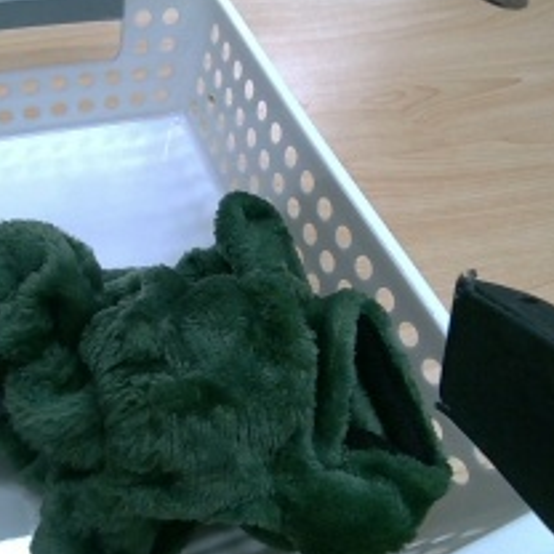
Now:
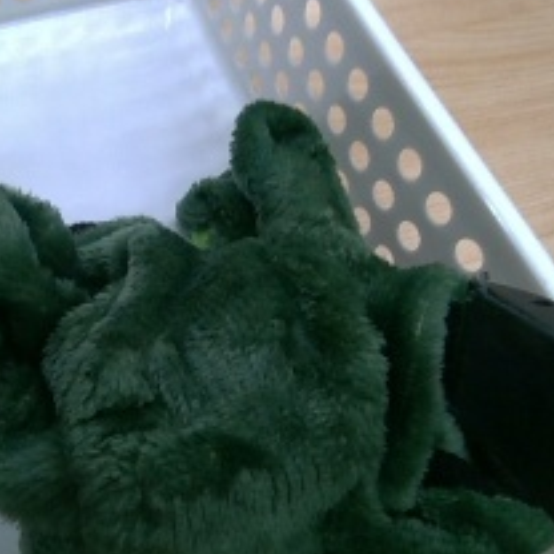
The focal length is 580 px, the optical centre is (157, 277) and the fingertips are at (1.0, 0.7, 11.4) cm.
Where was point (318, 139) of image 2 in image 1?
[280, 223]
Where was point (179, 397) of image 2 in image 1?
[176, 358]
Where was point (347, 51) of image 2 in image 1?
[299, 159]
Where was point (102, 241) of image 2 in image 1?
[118, 279]
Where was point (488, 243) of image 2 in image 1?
[396, 290]
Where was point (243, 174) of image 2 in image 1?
[223, 242]
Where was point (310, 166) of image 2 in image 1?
[272, 237]
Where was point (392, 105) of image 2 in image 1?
[330, 195]
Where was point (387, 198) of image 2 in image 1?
[329, 263]
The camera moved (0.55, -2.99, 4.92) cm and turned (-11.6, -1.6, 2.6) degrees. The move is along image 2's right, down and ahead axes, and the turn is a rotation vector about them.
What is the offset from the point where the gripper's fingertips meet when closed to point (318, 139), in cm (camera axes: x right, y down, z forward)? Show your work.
Match in image 1: (280, 223)
Lens distortion: small
Without the rotation = (280, 223) rotated by (11.6, 1.6, -2.6) degrees = (297, 94)
Disparity in y = 94 − 139 = -45 px
Pixels from centre = 94 − 277 = -183 px
Depth = (focal length × move down − pixels from centre × move ahead) ÷ disparity = (580 × (-2.99) − (-183) × 4.92) ÷ (-45) = (-1734.2 − (-900.36)) ÷ (-45) = -833.84 ÷ (-45) = 18.5 cm
Right of the camera = (x − centre x) × depth ÷ focal length = (318 − 157) × 18.5 ÷ 580 = 5.1 cm
Down from the camera = (y − centre y) × depth ÷ focal length = (139 − 277) × 18.5 ÷ 580 = -4.4 cm
From the fingertips = (right, down, depth) − fingertips = (5.1, -4.4, 18.5) − (1.0, 0.7, 11.4) = (4.1, -5.1, 7.1) cm
Would the fingertips close on that exact spot? no
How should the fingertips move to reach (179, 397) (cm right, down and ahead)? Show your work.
Match in image 1: (176, 358)
Lens distortion: small
Without the rotation = (176, 358) rotated by (11.6, 1.6, -2.6) degrees = (193, 239)
Disparity in y = 239 − 397 = -158 px
Pixels from centre = 239 − 277 = -38 px
Depth = (focal length × move down − pixels from centre × move ahead) ÷ disparity = (580 × (-2.99) − (-38) × 4.92) ÷ (-158) = (-1734.2 − (-186.96)) ÷ (-158) = -1547.24 ÷ (-158) = 9.8 cm
Right of the camera = (x − centre x) × depth ÷ focal length = (179 − 157) × 9.8 ÷ 580 = 0.4 cm
Down from the camera = (y − centre y) × depth ÷ focal length = (397 − 277) × 9.8 ÷ 580 = 2.0 cm
From the fingertips = (right, down, depth) − fingertips = (0.4, 2.0, 9.8) − (1.0, 0.7, 11.4) = (-0.6, 1.3, -1.6) cm
Would the fingertips close on that exact spot? yes
